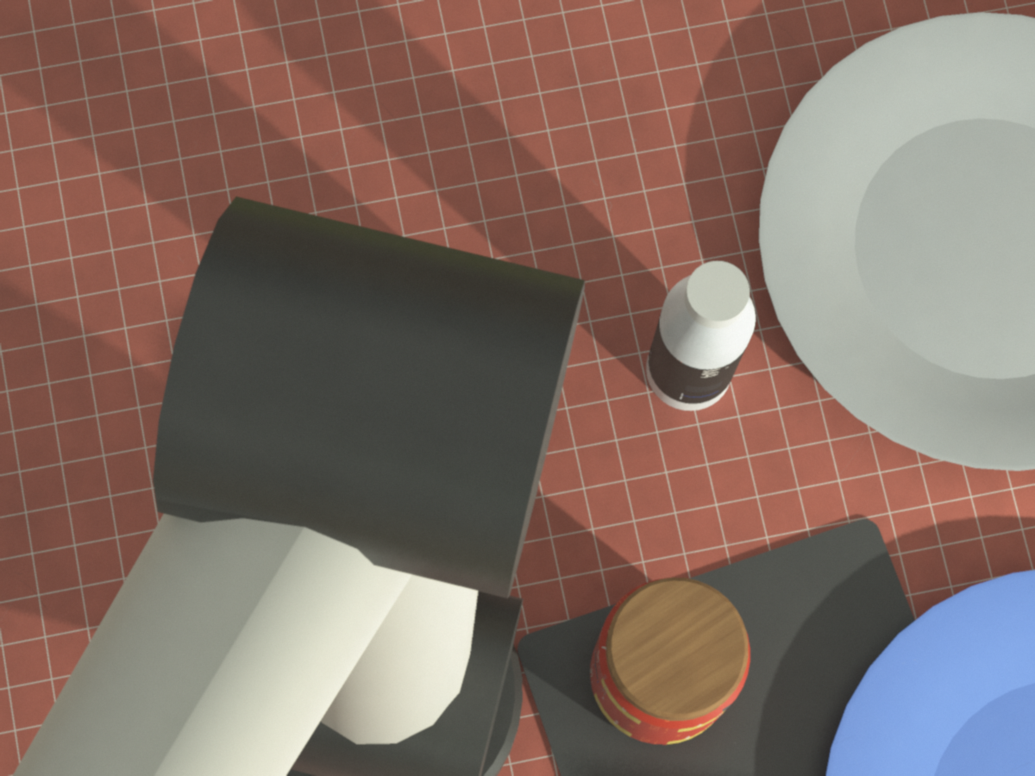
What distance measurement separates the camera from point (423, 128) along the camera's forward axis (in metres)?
1.27

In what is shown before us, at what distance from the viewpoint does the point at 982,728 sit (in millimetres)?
1188

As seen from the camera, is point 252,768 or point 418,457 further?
point 252,768

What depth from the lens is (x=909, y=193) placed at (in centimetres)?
126.2

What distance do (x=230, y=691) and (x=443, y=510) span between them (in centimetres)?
10.0

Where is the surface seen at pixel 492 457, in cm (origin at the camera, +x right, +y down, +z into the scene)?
(-0.7, 2.1, 68.7)

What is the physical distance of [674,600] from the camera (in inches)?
43.34

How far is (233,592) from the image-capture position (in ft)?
2.37

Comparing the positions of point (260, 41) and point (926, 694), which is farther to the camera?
point (260, 41)

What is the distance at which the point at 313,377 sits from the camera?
687 mm

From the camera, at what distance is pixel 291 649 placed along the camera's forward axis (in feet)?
2.40

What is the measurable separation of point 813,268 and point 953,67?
5.58 inches

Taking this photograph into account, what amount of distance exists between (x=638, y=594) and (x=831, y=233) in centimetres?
26.2

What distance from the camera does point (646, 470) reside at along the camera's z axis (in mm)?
1224

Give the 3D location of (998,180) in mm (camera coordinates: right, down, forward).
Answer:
(264, -114, 1265)

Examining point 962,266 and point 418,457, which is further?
point 962,266

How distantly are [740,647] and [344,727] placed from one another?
0.642 feet

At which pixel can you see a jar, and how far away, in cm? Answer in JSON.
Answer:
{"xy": [669, 660], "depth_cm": 109.3}
